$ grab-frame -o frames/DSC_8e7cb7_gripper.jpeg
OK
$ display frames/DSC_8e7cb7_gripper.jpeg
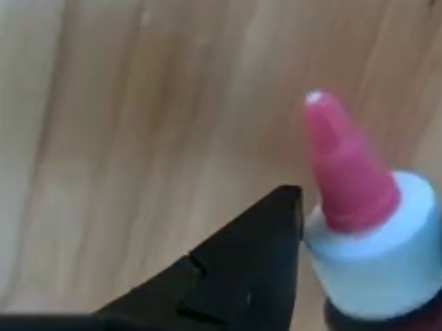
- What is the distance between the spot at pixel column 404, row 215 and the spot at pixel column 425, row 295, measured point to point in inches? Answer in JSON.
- {"answer_in": 0.6}
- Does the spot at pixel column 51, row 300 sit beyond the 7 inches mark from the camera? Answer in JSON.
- {"answer": false}
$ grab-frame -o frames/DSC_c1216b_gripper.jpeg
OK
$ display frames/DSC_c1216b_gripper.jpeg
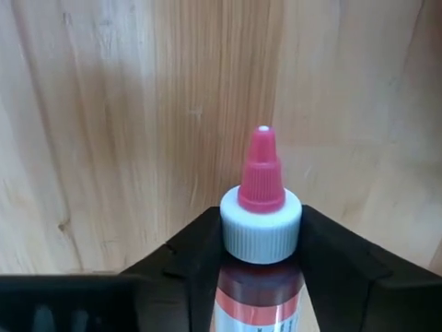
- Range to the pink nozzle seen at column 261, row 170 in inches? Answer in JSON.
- {"answer_in": 3.4}
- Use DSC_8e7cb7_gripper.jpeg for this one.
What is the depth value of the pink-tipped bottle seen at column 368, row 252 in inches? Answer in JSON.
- {"answer_in": 3.9}
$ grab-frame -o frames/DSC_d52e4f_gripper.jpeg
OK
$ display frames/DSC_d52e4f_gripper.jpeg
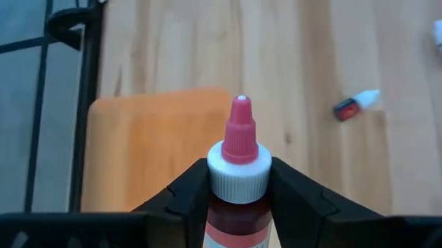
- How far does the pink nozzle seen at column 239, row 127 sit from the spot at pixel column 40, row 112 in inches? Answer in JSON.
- {"answer_in": 76.8}
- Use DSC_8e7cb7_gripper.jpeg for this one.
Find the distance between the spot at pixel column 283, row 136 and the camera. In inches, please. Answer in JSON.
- {"answer_in": 4.6}
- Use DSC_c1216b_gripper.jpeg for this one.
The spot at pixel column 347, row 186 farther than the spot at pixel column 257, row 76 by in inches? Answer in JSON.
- {"answer_in": 0.9}
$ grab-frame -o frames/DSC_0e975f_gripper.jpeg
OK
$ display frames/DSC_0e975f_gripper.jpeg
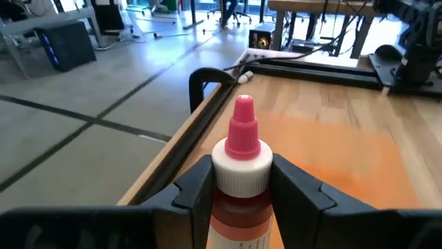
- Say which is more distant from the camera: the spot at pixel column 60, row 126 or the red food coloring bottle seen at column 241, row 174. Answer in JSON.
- {"answer": "spot at pixel column 60, row 126"}
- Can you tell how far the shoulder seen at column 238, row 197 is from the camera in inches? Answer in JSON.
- {"answer_in": 3.7}
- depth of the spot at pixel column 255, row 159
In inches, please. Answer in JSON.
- {"answer_in": 3.7}
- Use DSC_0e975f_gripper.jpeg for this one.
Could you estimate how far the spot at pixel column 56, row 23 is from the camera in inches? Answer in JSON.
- {"answer_in": 98.5}
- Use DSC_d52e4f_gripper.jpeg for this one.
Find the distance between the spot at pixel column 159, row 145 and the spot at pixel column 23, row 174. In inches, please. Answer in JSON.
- {"answer_in": 69.8}
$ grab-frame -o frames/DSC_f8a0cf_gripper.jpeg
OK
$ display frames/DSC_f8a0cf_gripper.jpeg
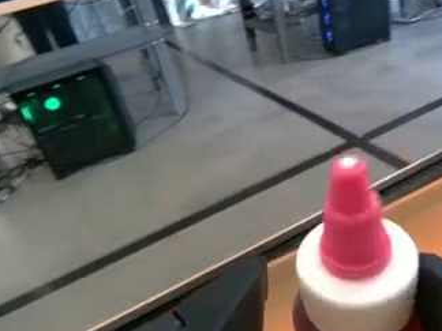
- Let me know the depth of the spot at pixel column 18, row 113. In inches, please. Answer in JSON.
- {"answer_in": 94.7}
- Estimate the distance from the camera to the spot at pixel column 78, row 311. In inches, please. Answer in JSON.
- {"answer_in": 60.7}
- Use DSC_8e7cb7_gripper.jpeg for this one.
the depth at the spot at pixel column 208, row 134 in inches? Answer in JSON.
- {"answer_in": 4.6}
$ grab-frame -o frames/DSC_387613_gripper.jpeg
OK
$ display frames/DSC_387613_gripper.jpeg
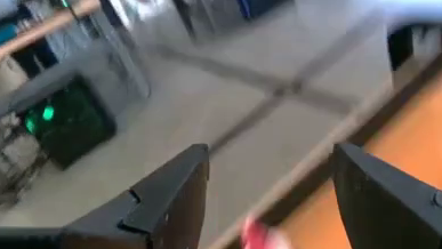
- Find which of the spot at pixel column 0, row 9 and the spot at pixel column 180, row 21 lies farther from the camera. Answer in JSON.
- {"answer": "spot at pixel column 180, row 21"}
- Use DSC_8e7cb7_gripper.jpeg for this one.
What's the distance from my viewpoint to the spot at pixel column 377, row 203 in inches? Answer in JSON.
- {"answer_in": 3.9}
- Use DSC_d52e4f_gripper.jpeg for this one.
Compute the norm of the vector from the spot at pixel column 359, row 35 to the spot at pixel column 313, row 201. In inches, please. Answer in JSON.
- {"answer_in": 10.9}
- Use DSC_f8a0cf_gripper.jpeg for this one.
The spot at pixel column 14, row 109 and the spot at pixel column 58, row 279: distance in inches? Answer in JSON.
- {"answer_in": 48.9}
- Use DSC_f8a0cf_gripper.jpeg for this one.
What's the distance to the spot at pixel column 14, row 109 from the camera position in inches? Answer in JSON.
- {"answer_in": 103.2}
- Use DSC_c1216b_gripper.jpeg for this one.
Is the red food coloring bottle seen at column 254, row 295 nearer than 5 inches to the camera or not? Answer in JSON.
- {"answer": true}
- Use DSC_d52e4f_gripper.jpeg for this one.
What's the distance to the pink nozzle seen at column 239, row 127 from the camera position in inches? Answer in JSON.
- {"answer_in": 3.5}
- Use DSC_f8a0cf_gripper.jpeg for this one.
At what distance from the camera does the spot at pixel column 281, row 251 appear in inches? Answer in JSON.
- {"answer_in": 8.6}
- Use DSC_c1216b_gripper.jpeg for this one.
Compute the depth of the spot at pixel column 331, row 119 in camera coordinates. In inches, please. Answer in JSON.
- {"answer_in": 4.1}
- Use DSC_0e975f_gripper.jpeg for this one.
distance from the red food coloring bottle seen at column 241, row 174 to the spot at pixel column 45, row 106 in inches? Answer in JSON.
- {"answer_in": 99.3}
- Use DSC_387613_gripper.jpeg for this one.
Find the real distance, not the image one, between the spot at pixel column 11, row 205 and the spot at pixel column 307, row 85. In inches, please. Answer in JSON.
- {"answer_in": 78.1}
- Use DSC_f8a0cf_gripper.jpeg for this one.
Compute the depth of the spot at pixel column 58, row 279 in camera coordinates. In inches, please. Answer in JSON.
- {"answer_in": 68.2}
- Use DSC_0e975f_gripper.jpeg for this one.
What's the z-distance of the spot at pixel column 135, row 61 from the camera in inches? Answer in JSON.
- {"answer_in": 113.0}
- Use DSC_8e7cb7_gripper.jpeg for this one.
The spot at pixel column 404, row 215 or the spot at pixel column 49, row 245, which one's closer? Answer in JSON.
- {"answer": "spot at pixel column 404, row 215"}
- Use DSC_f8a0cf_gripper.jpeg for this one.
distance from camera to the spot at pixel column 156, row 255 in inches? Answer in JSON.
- {"answer_in": 66.2}
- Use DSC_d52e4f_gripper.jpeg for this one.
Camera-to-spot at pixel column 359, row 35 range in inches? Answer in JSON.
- {"answer_in": 10.7}
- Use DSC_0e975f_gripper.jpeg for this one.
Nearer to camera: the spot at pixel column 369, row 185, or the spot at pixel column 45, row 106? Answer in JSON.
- {"answer": "spot at pixel column 369, row 185"}
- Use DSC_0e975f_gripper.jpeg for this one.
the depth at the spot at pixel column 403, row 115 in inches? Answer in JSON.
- {"answer_in": 15.9}
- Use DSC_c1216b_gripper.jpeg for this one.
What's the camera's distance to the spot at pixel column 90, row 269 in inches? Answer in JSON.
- {"answer_in": 5.1}
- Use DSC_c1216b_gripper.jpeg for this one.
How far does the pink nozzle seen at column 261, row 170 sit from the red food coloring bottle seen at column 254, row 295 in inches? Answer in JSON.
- {"answer_in": 1.5}
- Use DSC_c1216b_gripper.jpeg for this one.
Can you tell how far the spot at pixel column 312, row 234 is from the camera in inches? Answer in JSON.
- {"answer_in": 3.3}
